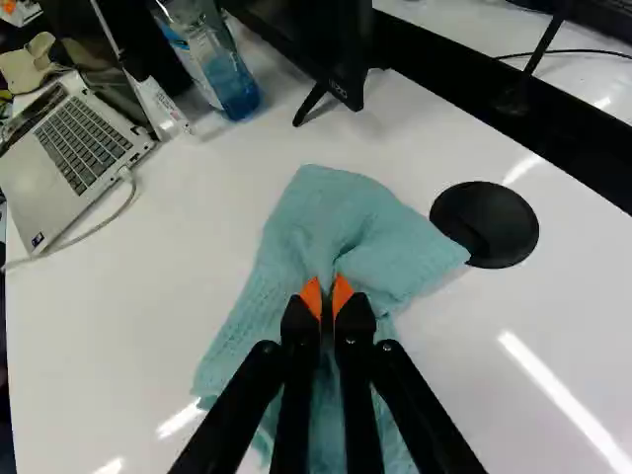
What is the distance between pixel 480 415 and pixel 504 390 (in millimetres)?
24

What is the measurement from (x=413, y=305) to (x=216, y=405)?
0.515 feet

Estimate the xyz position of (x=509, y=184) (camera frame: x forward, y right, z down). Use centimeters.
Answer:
(22.6, 17.7, -6.0)

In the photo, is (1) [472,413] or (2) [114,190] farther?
(2) [114,190]

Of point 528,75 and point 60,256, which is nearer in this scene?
point 528,75

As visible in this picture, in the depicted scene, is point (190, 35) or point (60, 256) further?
point (60, 256)

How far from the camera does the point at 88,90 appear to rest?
43.5 cm

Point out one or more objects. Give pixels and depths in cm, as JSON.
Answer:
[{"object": "green towel", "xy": [325, 207], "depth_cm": 23.6}, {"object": "round black disc", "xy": [484, 225], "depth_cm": 21.4}, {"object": "white table", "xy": [128, 326], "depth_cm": 23.7}]

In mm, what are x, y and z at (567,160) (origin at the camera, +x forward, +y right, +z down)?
(243, 255, -91)

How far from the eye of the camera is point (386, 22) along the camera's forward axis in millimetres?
359

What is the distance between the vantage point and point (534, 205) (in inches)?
8.39

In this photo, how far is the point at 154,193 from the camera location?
0.308 meters

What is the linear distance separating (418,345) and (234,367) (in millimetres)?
145

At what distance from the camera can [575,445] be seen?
0.476ft

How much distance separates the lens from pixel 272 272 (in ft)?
0.715

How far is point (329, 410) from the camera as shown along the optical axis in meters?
0.158

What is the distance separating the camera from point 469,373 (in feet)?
0.566

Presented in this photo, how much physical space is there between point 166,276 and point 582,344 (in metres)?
0.371
